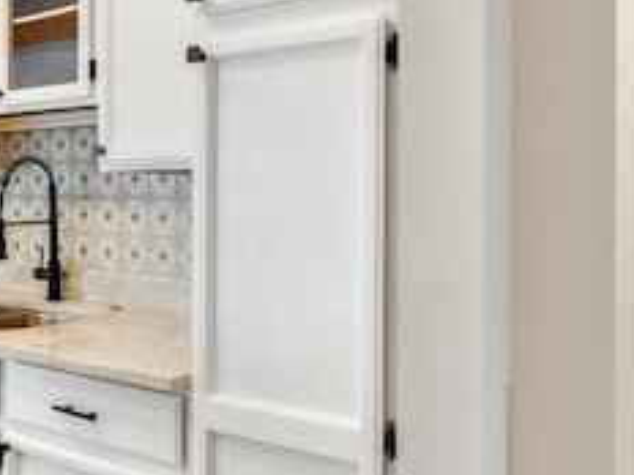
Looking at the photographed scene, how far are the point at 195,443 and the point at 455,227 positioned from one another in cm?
68

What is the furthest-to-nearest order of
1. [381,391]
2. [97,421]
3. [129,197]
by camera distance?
1. [129,197]
2. [97,421]
3. [381,391]

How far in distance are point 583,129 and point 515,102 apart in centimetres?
17

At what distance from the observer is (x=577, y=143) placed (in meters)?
1.88

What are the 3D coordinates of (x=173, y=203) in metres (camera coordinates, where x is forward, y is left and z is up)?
(2.66, 0.48, 0.11)

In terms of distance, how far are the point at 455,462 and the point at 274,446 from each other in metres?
0.39

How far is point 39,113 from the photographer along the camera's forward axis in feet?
9.02

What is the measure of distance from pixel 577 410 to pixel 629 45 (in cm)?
86

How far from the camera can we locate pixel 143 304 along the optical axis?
2679mm

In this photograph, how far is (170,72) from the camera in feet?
7.26

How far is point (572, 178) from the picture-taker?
6.20ft

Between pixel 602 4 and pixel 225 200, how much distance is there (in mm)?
953

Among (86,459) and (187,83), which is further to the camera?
(187,83)

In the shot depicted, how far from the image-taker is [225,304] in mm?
1606

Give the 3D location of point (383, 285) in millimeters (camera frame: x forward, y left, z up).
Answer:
(1435, -113, -83)

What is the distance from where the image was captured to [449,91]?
5.33ft

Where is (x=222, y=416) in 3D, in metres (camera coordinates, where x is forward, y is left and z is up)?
(1.59, 0.19, -0.35)

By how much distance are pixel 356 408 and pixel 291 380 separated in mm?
146

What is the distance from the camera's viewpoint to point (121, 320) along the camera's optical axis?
2457 millimetres

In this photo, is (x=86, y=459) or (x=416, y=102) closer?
(x=416, y=102)

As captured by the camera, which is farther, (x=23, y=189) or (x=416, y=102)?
(x=23, y=189)

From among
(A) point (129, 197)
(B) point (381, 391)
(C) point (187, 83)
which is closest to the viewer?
(B) point (381, 391)

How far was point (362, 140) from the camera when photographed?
4.70 feet
